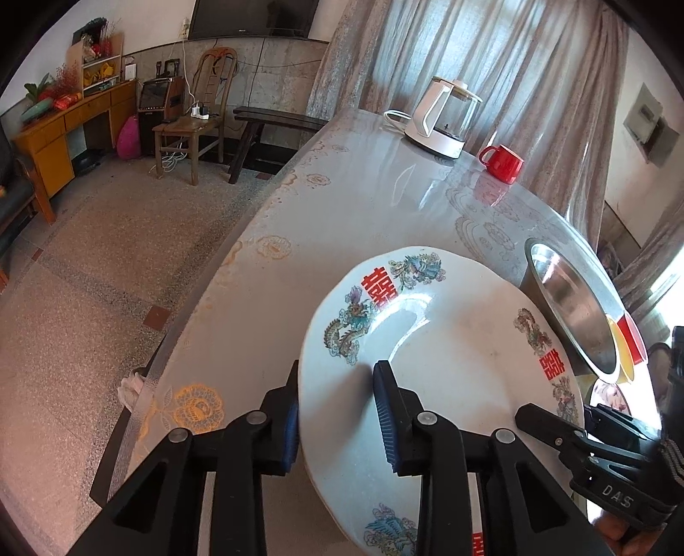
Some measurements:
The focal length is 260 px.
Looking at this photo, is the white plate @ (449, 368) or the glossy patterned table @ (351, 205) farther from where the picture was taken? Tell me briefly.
Farther: the glossy patterned table
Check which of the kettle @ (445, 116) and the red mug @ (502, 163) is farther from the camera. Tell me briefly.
The red mug.
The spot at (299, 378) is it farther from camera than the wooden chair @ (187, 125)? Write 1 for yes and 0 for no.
0
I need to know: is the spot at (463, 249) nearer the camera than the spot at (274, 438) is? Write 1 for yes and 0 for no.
0
